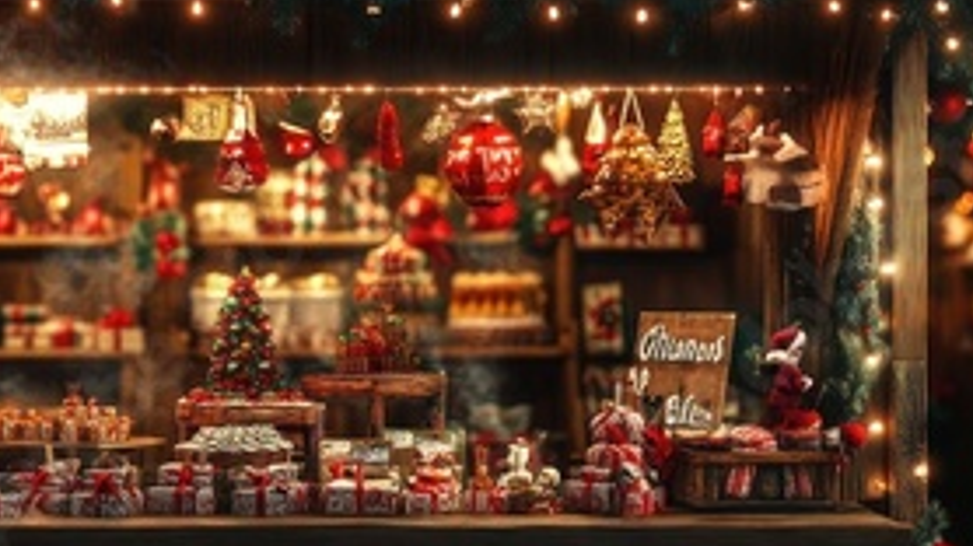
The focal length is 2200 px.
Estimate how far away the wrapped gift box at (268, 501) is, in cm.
863.3
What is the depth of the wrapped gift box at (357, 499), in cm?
859.4
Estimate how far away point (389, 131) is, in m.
10.398
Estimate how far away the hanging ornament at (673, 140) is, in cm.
987.5
